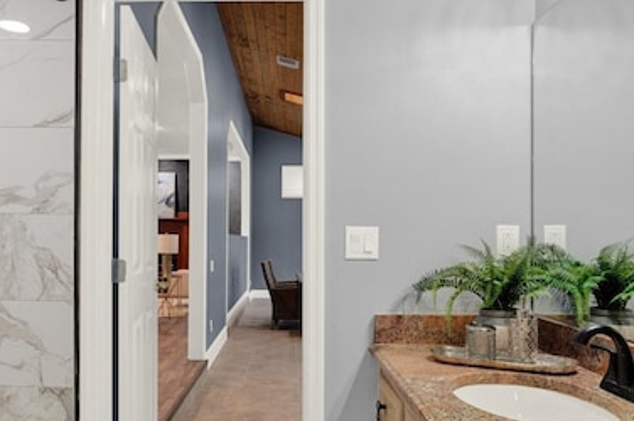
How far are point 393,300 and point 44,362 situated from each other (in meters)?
1.28

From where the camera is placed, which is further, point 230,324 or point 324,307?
point 230,324

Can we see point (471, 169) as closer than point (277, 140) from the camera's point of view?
Yes

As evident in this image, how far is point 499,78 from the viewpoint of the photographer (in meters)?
2.03

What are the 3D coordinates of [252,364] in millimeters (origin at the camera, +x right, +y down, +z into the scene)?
(-606, 1427, 4866)

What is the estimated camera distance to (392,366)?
1616 mm

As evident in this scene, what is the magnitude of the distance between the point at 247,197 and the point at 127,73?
284 inches

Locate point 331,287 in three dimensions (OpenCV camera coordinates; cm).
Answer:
(5, 28, 195)

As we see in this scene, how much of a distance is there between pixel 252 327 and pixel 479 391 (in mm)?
5667

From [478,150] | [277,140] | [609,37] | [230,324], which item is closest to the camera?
[609,37]

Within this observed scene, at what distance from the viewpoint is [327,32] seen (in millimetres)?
1972

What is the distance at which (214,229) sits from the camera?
5622 millimetres

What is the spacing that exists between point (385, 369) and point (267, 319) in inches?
241

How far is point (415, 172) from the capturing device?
199cm

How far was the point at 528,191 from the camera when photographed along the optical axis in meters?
2.02

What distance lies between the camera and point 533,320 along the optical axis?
5.89ft

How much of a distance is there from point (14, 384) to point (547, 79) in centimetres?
218

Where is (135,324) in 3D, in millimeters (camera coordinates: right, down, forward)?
(-776, 487, 2230)

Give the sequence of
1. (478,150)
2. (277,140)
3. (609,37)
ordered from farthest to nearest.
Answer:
(277,140) → (478,150) → (609,37)

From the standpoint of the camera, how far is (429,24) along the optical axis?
201 cm

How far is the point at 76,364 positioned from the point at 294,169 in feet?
27.0

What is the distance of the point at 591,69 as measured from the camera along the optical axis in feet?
5.85
